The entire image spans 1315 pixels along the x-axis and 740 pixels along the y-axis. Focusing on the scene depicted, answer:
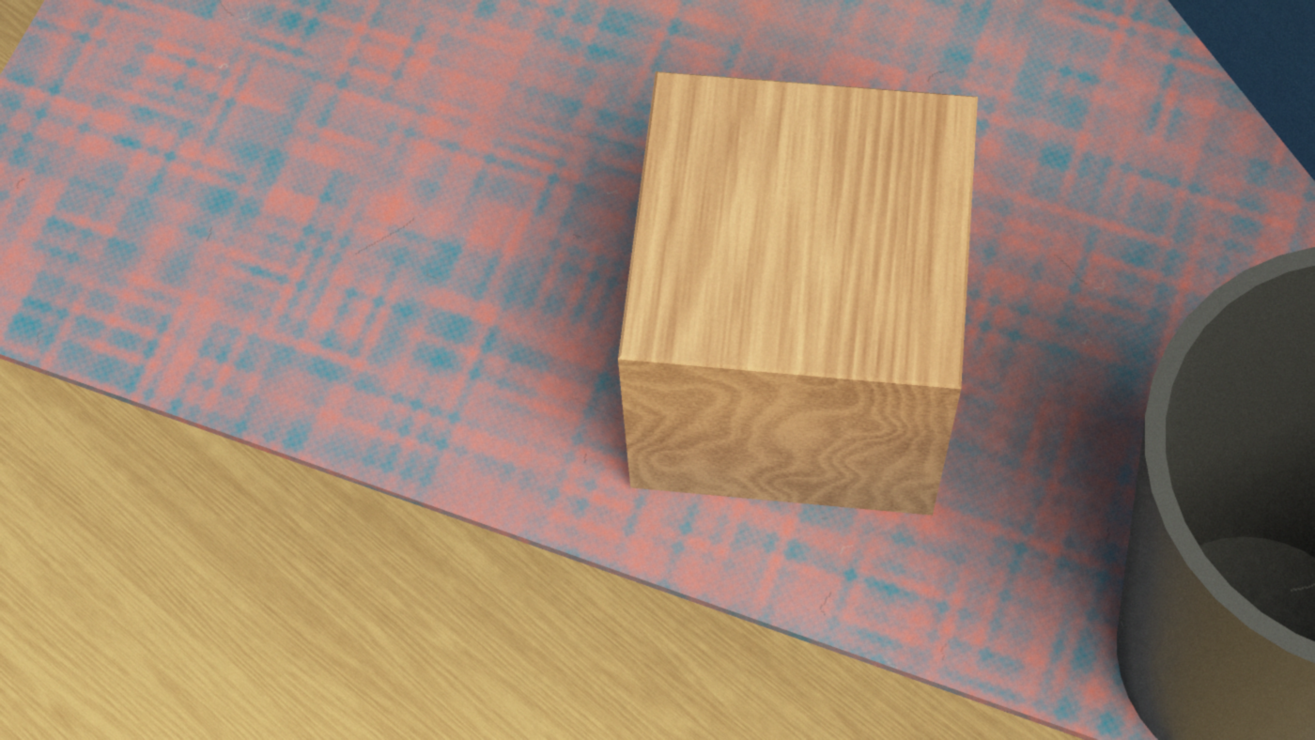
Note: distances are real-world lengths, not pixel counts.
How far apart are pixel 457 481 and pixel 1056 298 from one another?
0.122 meters

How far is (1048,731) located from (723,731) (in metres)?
0.166

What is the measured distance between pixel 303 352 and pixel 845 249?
118 millimetres

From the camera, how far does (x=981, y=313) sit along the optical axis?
439mm

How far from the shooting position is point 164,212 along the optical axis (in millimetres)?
454

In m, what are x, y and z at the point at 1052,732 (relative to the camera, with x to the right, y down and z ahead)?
(0.202, 0.185, 1.145)

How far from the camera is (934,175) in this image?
0.387m

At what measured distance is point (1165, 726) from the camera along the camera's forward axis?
39.0 centimetres

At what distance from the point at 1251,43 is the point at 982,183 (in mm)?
60

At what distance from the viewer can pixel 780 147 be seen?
0.390 meters

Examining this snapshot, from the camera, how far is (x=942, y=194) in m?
0.385

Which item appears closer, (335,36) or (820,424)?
(820,424)

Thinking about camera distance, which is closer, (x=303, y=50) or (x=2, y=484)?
(x=303, y=50)

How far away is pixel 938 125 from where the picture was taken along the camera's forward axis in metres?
0.391

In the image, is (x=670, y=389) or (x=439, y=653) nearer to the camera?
(x=670, y=389)

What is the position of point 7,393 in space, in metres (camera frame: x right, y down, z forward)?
(-0.361, 0.013, 1.244)

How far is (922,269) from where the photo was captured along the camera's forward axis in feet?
1.243
